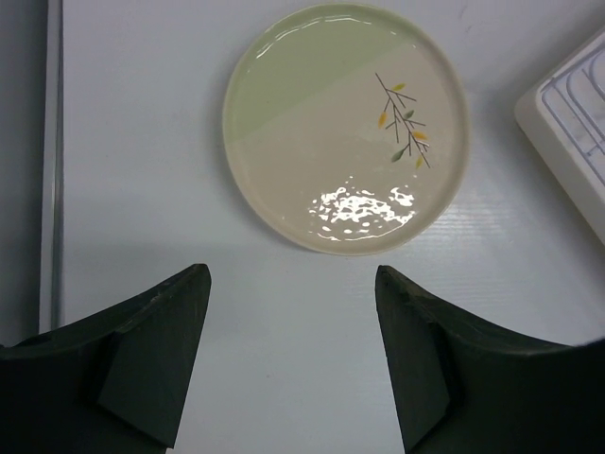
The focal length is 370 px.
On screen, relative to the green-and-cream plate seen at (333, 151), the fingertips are lower.
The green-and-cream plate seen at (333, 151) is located 18 centimeters from the end effector's fingertips.
